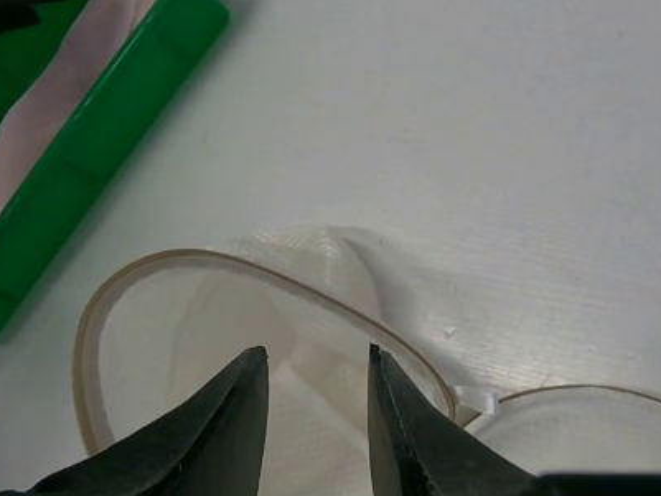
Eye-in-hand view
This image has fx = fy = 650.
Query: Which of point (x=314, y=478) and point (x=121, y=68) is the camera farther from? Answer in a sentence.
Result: That's point (x=121, y=68).
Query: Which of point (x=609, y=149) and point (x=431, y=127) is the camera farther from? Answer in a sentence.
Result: That's point (x=431, y=127).
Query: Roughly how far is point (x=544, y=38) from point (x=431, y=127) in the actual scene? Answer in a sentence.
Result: They're about 7.8 cm apart.
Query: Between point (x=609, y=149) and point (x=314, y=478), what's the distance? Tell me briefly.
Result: Approximately 22.6 cm.
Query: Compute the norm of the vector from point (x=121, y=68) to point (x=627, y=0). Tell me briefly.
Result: 34.1 cm or so.
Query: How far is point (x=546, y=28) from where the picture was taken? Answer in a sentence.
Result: It's roughly 36.5 cm from the lens.
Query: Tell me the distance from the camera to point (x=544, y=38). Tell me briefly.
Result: About 36.4 cm.
